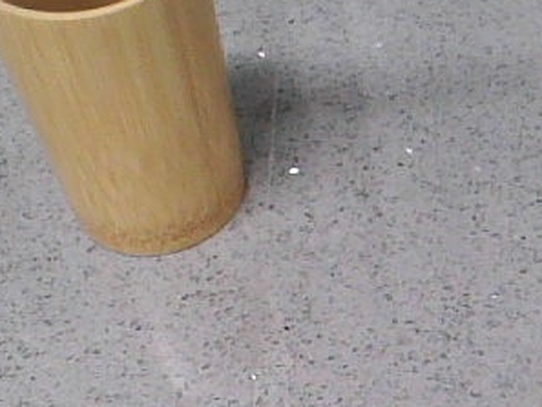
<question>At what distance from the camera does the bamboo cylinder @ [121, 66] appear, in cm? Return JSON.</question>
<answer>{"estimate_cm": 30.0}</answer>
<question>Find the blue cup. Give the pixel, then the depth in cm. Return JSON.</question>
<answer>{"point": null, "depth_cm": null}</answer>
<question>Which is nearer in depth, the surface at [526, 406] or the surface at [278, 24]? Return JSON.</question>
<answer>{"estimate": "surface at [526, 406]"}</answer>
